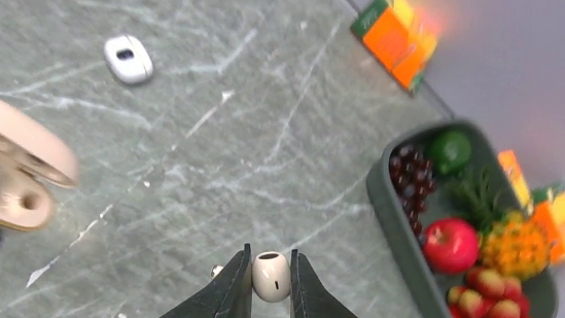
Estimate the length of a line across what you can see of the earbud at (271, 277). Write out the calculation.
Real size ~ 1.8 cm
Endpoints: (271, 251), (271, 302)
Size in pixels = 302 - 251 = 51 px
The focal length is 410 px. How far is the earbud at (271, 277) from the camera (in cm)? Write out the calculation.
Depth = focal length * real size / size in pixels = 410 * 1.8 / 51 = 14.5 cm
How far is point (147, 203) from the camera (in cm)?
44.2
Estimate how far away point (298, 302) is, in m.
0.10
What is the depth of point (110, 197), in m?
0.43
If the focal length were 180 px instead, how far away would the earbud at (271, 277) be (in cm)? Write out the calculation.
Depth = focal length * real size / size in pixels = 180 * 1.8 / 51 = 6.4 cm
